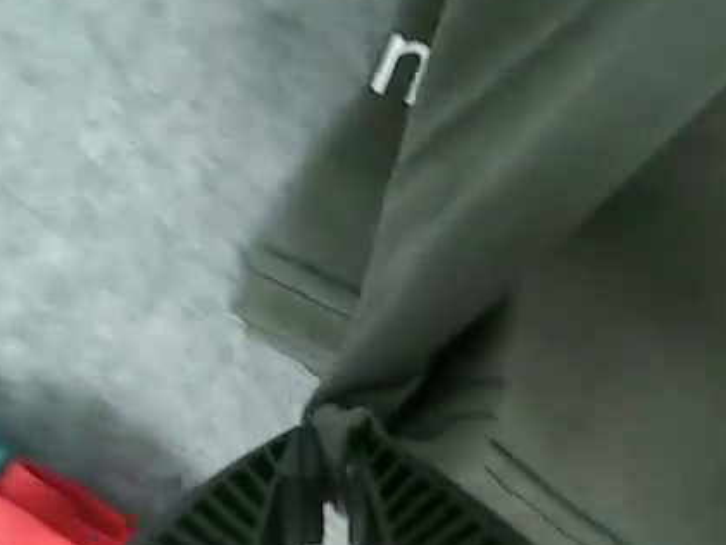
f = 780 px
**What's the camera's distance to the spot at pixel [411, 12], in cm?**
19.8

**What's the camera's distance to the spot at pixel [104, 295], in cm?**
22.6

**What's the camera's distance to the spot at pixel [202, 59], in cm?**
21.1

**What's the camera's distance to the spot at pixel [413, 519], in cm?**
10.4

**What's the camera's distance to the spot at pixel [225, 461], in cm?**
22.6

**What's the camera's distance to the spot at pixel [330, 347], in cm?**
21.4

